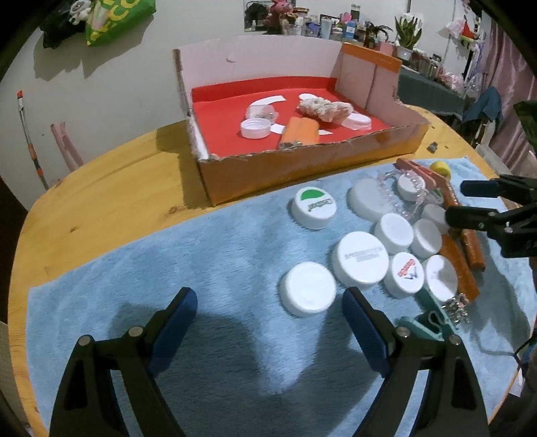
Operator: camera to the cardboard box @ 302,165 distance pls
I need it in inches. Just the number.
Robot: 6.0
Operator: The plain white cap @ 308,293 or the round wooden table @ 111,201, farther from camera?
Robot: round wooden table
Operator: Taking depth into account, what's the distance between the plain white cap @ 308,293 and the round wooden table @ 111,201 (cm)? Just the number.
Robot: 21.3
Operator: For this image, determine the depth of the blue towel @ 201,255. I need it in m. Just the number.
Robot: 0.135
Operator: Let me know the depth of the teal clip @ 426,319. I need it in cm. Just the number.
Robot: 10.0
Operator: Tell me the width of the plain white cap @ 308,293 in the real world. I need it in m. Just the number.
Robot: 0.034
